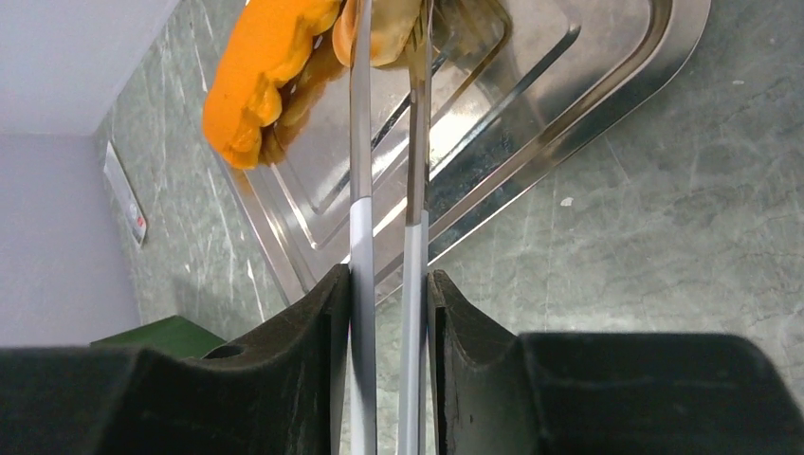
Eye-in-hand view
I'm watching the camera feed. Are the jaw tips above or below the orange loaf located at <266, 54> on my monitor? below
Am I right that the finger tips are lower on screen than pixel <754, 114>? yes
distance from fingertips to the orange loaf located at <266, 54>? around 208 mm
